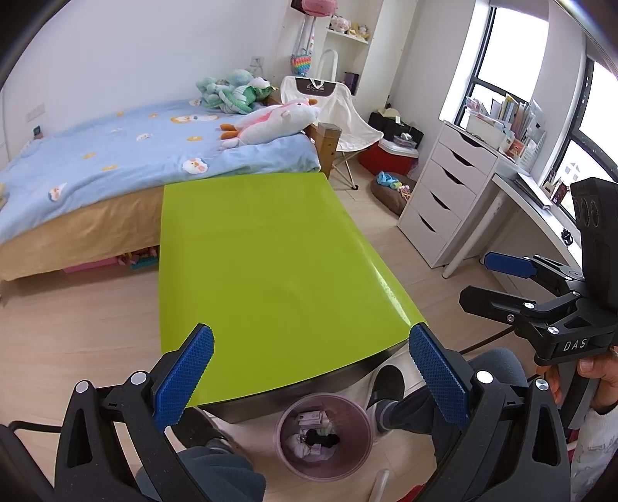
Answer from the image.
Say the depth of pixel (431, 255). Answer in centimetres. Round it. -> About 114 cm
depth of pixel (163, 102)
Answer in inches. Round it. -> About 44 in
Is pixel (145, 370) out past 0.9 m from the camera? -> No
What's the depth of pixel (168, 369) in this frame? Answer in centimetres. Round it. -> About 7 cm
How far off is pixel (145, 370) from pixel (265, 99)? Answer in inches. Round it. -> About 59 in
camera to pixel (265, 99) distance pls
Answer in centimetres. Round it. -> About 120 cm
